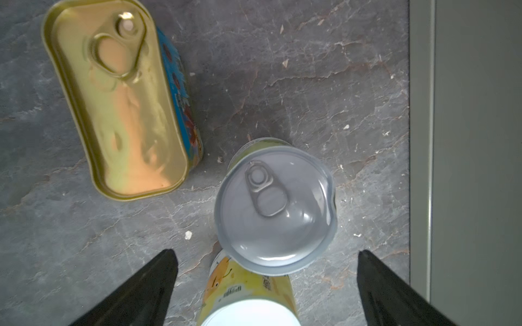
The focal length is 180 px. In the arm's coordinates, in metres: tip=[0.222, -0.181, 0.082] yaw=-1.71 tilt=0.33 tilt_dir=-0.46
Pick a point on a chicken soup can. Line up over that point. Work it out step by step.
Chicken soup can: at (245, 298)
Going straight down, the gripper lands at: (260, 245)
Error right in the picture ≈ -0.009 m
Error up in the picture ≈ -0.036 m
Picture right, in the arm's axes = (cos(yaw), sin(yaw)) = (cos(-1.71), sin(-1.71)) = (-0.139, -0.990)
Picture up, in the arm's axes = (-sin(yaw), cos(yaw)) = (0.990, -0.139)
Move = error right × picture right + error up × picture up = -0.009 × (-0.139, -0.990) + (-0.036) × (0.990, -0.139) = (-0.034, 0.014) m
New position = tip + move = (0.222, -0.181) + (-0.034, 0.014) = (0.188, -0.167) m
Distance to move = √((-0.034)² + 0.014²) = 0.037 m
Lined up already (within 0.02 m)? 0.037 ≥ 0.02, so no
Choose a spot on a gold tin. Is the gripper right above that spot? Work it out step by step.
Gold tin: at (117, 61)
Going straight down, the gripper lands at: (260, 245)
Error right in the picture ≈ -0.075 m
Error up in the picture ≈ 0.098 m
Picture right, in the arm's axes = (cos(yaw), sin(yaw)) = (cos(-1.71), sin(-1.71)) = (-0.139, -0.990)
Picture up, in the arm's axes = (-sin(yaw), cos(yaw)) = (0.990, -0.139)
Move = error right × picture right + error up × picture up = -0.075 × (-0.139, -0.990) + 0.098 × (0.990, -0.139) = (0.107, 0.061) m
New position = tip + move = (0.222, -0.181) + (0.107, 0.061) = (0.329, -0.120) m
Distance to move = √(0.107² + 0.061²) = 0.123 m
Lined up (within 0.02 m)? 0.123 ≥ 0.02, so no
